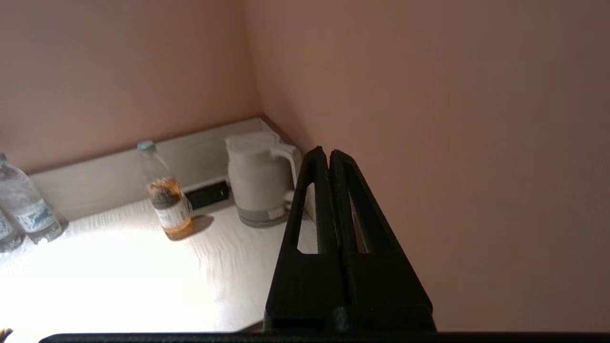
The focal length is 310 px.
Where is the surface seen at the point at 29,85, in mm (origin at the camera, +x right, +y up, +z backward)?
(-607, 188, -665)

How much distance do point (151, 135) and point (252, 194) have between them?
0.36 metres

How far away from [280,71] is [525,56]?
506 mm

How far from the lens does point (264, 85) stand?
804 millimetres

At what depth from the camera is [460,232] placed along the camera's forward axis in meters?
0.32

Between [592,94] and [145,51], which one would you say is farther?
[145,51]

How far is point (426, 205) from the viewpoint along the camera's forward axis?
35.3 cm

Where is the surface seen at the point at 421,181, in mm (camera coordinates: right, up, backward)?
(130, -11, -350)

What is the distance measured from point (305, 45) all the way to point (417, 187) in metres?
0.30

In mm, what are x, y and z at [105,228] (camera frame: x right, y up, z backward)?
(-502, -142, -760)

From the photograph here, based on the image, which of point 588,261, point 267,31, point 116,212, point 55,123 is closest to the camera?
point 588,261

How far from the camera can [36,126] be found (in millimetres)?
704

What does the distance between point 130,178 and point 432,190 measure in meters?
0.78

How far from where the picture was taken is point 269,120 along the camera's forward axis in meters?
0.85

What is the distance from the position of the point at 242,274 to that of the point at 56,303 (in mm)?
353

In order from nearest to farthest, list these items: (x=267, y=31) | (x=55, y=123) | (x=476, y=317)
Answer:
(x=476, y=317), (x=267, y=31), (x=55, y=123)

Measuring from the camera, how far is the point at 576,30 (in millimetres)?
180

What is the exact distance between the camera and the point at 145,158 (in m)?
0.60

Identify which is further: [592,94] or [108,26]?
[108,26]

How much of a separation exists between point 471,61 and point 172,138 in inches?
30.66

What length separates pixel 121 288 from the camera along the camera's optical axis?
58.8 cm

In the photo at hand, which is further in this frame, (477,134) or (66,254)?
(66,254)

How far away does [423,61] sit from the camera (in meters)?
0.29
